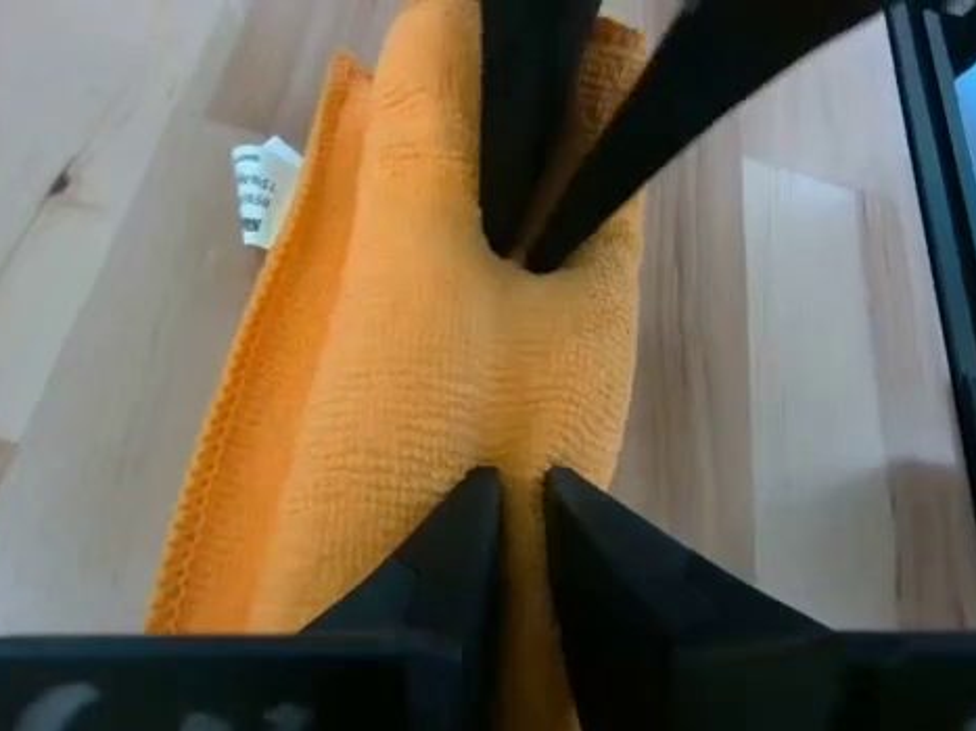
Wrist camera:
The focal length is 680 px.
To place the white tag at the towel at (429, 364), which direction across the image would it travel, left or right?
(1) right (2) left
1

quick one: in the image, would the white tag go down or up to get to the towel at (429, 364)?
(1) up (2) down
2

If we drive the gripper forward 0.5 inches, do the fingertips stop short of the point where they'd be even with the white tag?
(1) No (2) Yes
2

